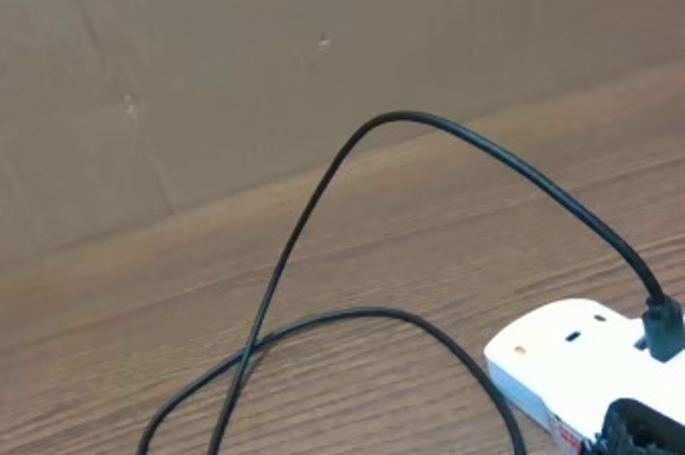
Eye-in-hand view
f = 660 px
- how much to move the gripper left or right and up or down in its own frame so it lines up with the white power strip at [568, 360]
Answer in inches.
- right by 4.9 in and down by 4.6 in
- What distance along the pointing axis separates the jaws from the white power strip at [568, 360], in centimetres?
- approximately 15.8 cm
